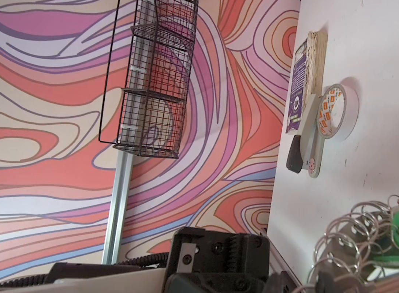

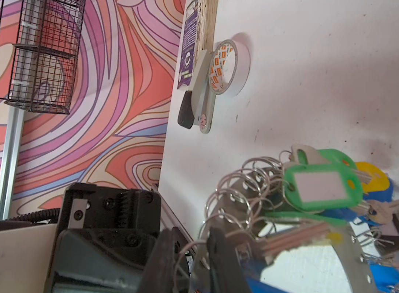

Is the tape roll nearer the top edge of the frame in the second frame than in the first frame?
yes
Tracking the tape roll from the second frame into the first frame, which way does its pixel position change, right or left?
right
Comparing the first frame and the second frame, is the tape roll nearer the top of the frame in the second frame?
yes
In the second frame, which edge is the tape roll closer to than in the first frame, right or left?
left
